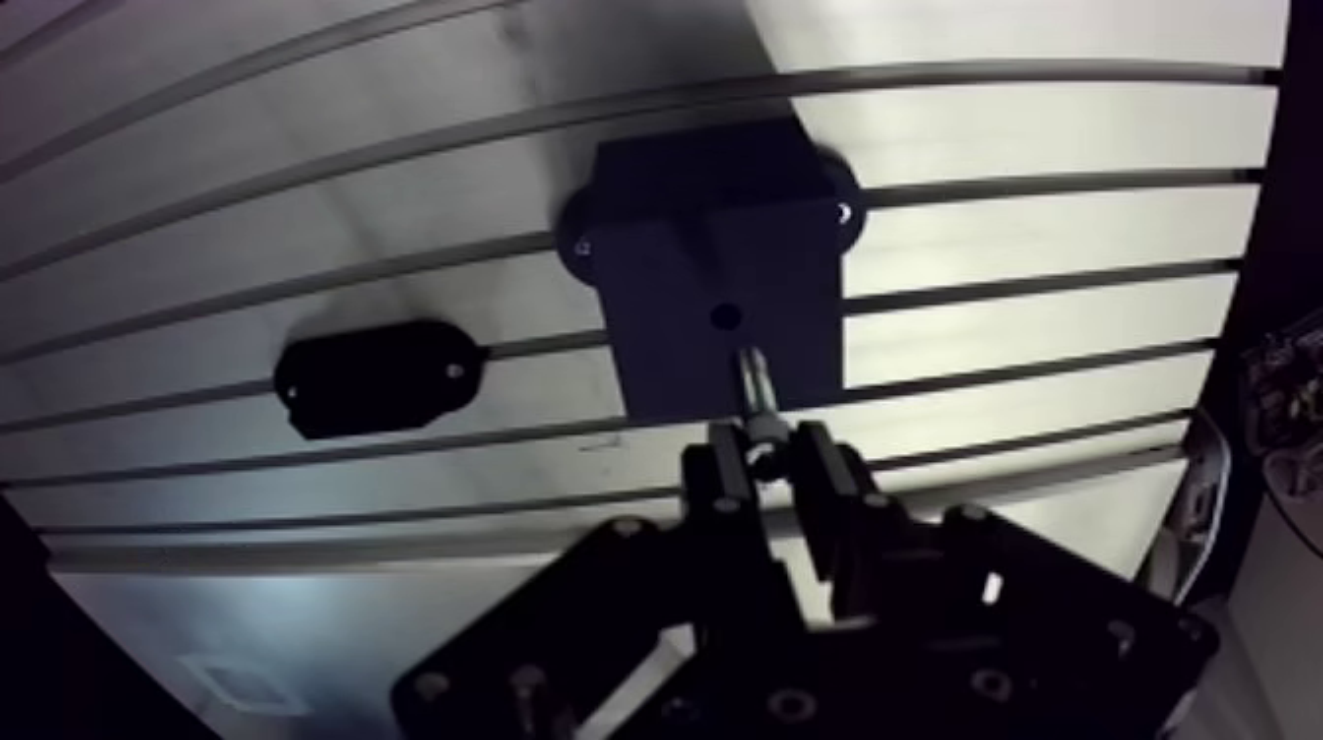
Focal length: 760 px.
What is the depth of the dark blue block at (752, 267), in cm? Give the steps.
Real span ~ 7.6 cm
Edge pixels: (592, 288), (844, 255)
Apparent span = sqrt((844 - 592)**2 + (288 - 255)**2) = 254 px
Depth = focal length * real span / apparent span = 760 * 7.6 / 254 = 22.7 cm
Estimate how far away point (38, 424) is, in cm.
36.8
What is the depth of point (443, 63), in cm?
24.6
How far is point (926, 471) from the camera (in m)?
0.37
